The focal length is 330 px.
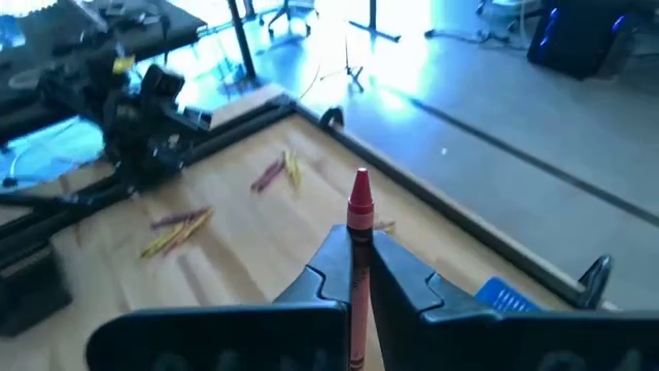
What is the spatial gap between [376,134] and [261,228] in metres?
1.68

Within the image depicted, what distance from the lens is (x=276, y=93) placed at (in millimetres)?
929

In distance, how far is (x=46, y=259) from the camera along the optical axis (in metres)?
0.57

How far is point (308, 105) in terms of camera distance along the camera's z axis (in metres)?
0.87

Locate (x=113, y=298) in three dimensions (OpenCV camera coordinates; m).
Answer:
(-0.359, 0.182, 0.537)

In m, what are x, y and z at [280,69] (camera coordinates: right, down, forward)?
(-0.490, -1.039, 2.985)

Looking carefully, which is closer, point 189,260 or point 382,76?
point 189,260

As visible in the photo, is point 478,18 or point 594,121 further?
point 478,18

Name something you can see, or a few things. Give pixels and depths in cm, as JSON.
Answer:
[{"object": "red crayon", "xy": [359, 201], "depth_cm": 9.9}]

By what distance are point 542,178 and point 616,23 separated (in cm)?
136.3

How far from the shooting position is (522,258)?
513 millimetres

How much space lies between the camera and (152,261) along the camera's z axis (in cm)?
58.4

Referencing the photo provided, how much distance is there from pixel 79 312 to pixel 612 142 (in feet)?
8.17

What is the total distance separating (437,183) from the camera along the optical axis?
1807mm

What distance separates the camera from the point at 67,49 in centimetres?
93.4

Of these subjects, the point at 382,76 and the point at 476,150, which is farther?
the point at 382,76

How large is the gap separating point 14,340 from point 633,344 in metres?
0.73

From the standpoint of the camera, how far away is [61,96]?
25.00 inches
